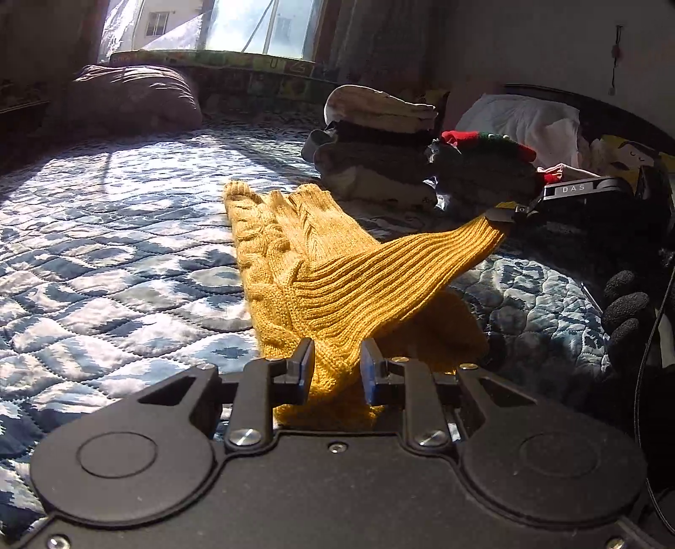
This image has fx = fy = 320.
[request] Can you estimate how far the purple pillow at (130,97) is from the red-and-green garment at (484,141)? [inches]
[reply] 47.4
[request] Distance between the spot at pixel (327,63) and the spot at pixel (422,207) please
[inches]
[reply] 59.8
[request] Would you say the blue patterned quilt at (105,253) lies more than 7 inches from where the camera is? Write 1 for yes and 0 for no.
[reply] 1
